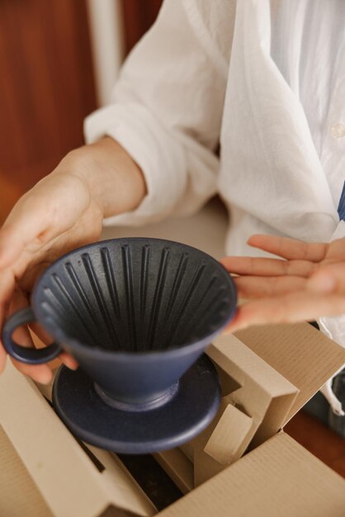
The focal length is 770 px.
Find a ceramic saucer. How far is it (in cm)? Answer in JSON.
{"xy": [140, 422], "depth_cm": 45.0}
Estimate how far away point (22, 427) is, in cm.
45.7
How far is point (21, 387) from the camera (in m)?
0.482
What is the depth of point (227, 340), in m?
0.495
